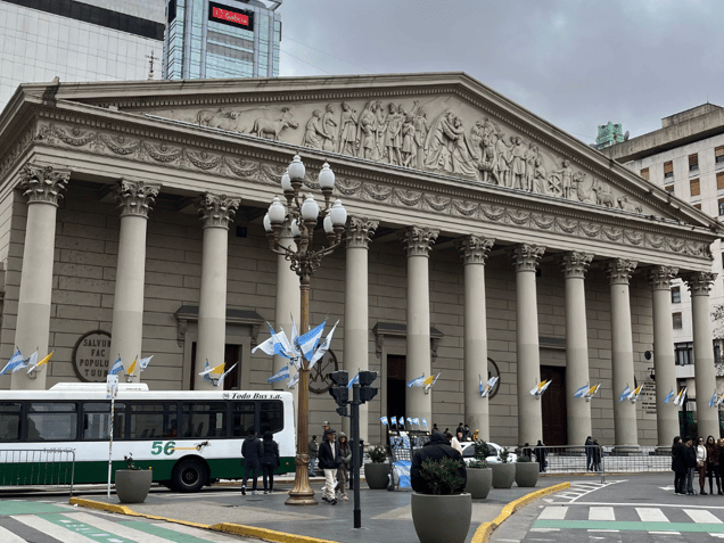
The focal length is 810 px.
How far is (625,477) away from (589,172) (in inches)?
650

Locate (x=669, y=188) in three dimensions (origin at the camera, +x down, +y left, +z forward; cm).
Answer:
(-796, -2948, 7767)

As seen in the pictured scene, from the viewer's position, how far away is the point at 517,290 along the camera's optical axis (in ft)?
128

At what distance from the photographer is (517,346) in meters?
38.5

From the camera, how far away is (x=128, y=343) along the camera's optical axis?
28172mm

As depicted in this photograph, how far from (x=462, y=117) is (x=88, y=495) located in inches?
981

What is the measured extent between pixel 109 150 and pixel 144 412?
35.2 ft

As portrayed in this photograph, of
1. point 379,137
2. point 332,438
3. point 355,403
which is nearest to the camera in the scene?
point 355,403

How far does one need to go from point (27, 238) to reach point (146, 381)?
804 cm

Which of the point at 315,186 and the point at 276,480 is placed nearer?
the point at 276,480

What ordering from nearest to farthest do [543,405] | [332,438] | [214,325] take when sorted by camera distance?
[332,438] → [214,325] → [543,405]

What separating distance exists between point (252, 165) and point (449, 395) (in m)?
16.1

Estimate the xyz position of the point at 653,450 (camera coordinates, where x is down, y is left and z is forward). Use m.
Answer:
(9.23, -15.07, 41.84)

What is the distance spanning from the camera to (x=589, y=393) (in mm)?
38221

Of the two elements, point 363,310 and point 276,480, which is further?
point 363,310

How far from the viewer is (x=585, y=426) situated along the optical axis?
3859 centimetres

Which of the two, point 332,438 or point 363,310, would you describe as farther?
point 363,310

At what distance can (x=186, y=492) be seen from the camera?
74.4ft

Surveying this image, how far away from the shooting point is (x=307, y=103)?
1334 inches

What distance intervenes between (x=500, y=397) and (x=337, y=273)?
11261 mm

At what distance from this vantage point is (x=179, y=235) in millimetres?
34667

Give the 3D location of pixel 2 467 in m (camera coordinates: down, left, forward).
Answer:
(5.09, 9.34, 20.95)

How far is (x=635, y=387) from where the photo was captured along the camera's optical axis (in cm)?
4657
